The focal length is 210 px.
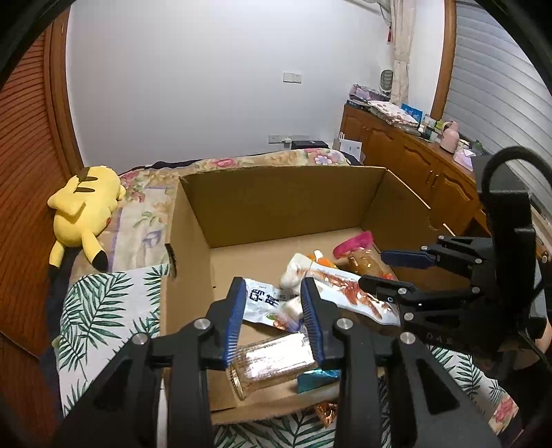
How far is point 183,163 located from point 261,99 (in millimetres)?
976

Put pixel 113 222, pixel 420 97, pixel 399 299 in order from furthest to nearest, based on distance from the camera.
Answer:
pixel 420 97
pixel 113 222
pixel 399 299

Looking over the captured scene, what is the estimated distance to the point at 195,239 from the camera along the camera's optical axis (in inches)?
9.20

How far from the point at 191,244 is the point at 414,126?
5.849 ft

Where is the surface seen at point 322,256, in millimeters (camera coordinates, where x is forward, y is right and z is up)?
(288, 65, -38)

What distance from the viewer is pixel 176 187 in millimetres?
205

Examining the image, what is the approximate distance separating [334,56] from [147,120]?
1.714m

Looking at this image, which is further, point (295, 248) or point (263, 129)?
point (263, 129)

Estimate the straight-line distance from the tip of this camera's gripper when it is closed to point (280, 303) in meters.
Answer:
0.113

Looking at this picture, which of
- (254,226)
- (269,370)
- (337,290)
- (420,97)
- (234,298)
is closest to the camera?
(234,298)

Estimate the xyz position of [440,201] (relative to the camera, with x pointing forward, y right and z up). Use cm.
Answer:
(106.9, 107.9, 17.8)

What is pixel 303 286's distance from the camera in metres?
0.114

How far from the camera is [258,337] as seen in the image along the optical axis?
0.716 ft

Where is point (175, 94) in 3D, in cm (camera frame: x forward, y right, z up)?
(127.6, -77.2, 104.9)

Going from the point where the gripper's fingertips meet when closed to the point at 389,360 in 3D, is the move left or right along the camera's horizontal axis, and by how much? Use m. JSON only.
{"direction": "right", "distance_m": 0.045}

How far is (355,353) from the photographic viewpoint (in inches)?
2.37

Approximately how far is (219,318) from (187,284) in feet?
0.315

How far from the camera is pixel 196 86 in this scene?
129.8 cm

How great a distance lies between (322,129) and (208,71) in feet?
4.017

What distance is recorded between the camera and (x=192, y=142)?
1624 mm

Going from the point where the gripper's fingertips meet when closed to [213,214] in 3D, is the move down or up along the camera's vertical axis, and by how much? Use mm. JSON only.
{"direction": "up", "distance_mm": 53}

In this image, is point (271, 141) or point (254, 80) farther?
point (271, 141)

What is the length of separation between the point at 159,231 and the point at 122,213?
21.0 cm

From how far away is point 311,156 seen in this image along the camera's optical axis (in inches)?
45.58

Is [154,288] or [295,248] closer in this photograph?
[154,288]

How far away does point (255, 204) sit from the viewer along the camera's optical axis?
0.904 ft

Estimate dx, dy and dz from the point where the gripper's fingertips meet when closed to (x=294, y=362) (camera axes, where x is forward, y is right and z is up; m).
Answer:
(0.051, 0.020, -0.098)
